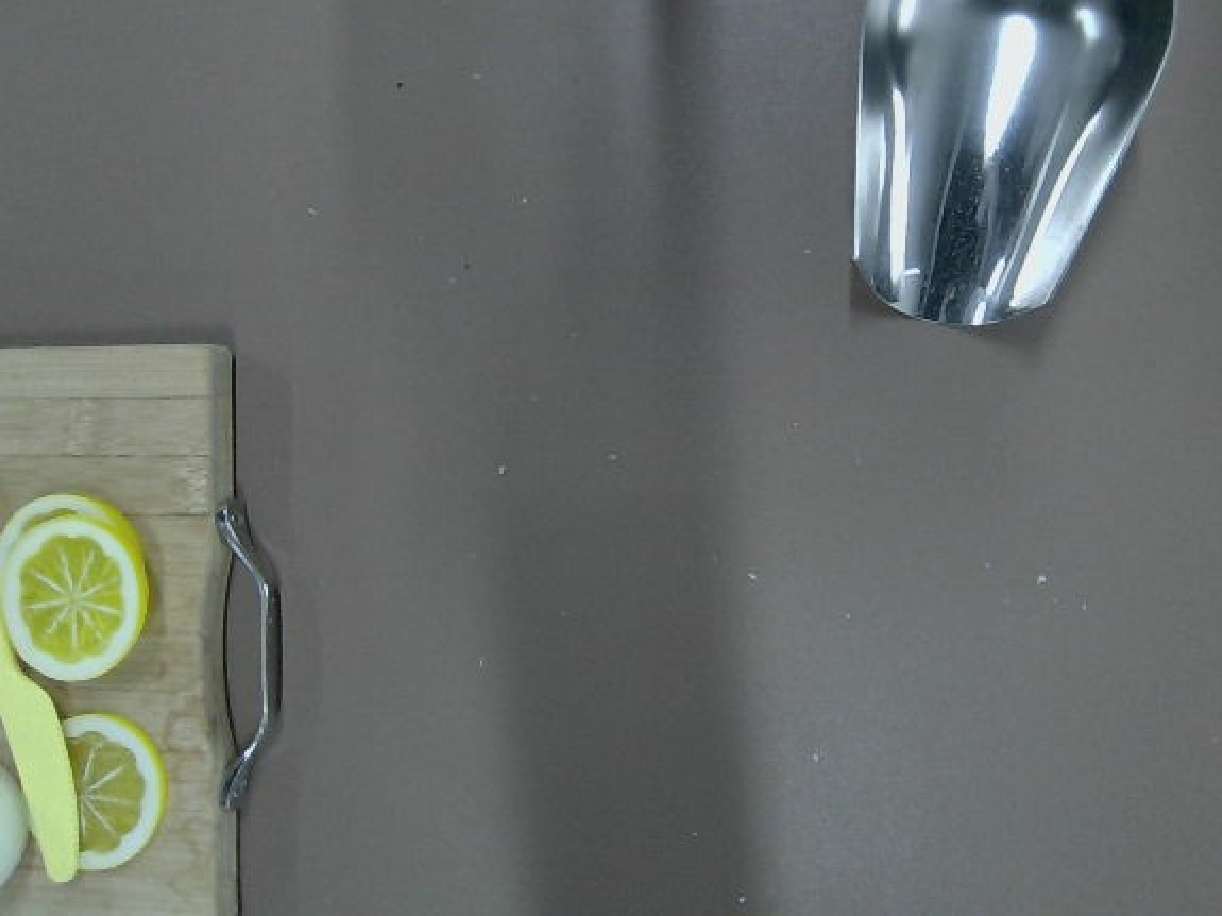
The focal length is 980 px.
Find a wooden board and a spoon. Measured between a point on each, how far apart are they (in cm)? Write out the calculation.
Wooden board: pixel (124, 426), depth ~ 37.5 cm
Spoon: pixel (1016, 13), depth ~ 32.8 cm
Offset across the image ~ 35.3 cm
Depth offset = 37.5 - 32.8 = 4.7 cm
Distance = sqrt(offset across the image**2 + depth offset**2) = sqrt(35.3**2 + 4.7**2) = 35.6 cm
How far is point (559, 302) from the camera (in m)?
0.373
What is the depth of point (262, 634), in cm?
38.3
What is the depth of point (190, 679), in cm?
37.1
